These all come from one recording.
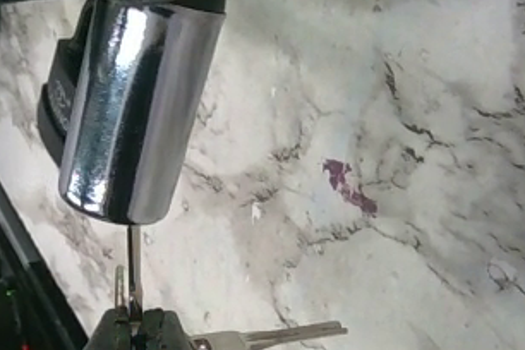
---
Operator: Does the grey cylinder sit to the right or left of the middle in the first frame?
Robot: left
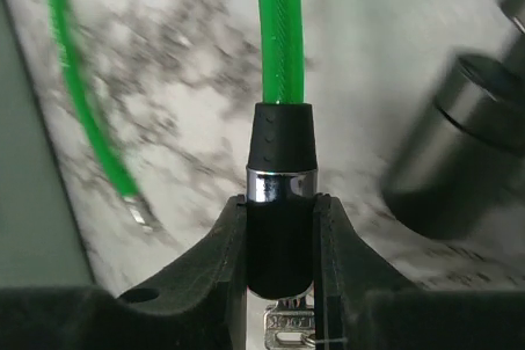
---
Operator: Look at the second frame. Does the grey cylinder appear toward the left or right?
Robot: right
